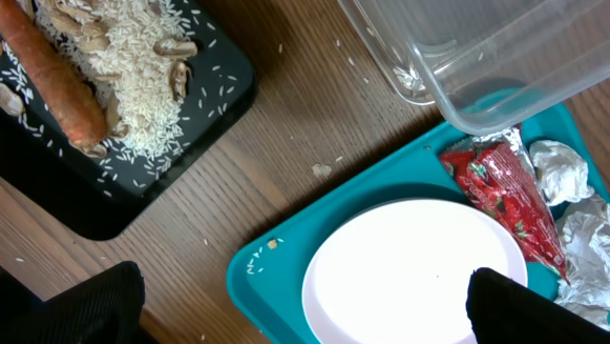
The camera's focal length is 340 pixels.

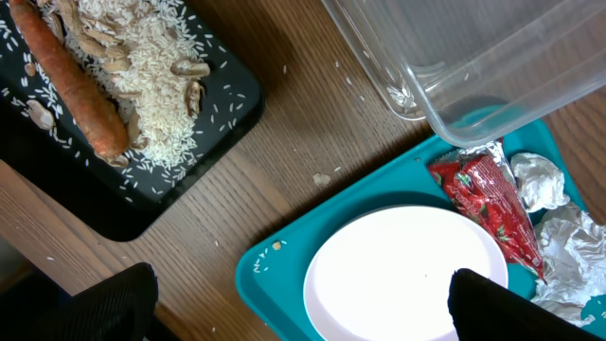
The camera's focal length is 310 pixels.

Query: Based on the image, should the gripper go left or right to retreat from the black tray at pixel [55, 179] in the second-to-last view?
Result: right
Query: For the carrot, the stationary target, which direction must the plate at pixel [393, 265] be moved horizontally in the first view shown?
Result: left
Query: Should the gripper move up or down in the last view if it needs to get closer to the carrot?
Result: up
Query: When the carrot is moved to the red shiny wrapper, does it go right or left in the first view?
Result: right
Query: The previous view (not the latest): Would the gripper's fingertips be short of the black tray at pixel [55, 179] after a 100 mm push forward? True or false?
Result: True
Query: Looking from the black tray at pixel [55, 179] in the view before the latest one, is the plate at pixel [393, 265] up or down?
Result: down
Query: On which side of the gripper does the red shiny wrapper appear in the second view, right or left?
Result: right
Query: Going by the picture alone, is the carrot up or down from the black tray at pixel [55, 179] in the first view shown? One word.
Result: up
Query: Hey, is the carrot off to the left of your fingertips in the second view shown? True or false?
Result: True
